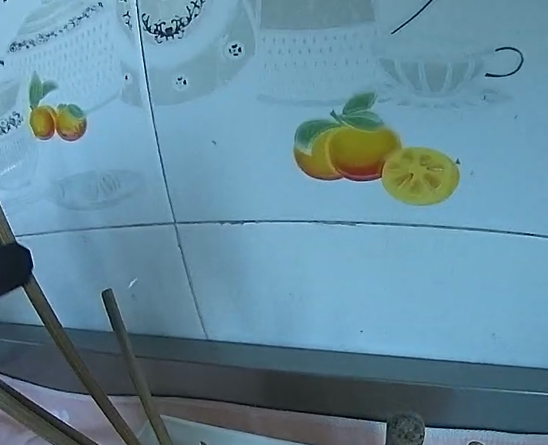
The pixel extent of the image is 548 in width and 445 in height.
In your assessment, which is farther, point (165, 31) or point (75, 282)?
point (75, 282)

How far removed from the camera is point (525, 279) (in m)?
0.273

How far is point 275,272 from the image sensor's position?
1.113 ft

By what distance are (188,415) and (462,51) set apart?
34.8cm

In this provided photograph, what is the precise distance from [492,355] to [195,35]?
0.300m

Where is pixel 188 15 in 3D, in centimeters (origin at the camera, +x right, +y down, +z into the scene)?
(-5.9, -13.2, 27.7)

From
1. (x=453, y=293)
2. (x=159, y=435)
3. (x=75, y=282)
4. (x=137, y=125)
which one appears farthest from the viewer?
(x=75, y=282)

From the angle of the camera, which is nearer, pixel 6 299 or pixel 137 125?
pixel 137 125

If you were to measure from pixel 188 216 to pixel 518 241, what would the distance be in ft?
0.739

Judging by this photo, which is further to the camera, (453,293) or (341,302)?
(341,302)

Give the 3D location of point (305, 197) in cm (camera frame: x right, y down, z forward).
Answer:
(2.0, -1.6, 30.6)

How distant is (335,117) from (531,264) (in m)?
0.153

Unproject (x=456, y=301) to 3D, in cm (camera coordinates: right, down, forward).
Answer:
(12.2, 5.1, 29.9)

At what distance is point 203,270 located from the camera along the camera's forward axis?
1.183 feet

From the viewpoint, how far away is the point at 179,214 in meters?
0.345

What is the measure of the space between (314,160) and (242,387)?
0.194 m

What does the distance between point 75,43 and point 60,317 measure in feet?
0.897

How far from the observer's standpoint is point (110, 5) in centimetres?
29.0

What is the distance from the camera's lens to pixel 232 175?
317 mm

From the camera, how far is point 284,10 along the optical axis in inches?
10.17

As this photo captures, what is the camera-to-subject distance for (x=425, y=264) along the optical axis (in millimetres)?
295

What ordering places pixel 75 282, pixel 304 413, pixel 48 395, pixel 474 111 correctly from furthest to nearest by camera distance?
pixel 48 395 → pixel 75 282 → pixel 304 413 → pixel 474 111

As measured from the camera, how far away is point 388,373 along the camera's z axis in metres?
0.324
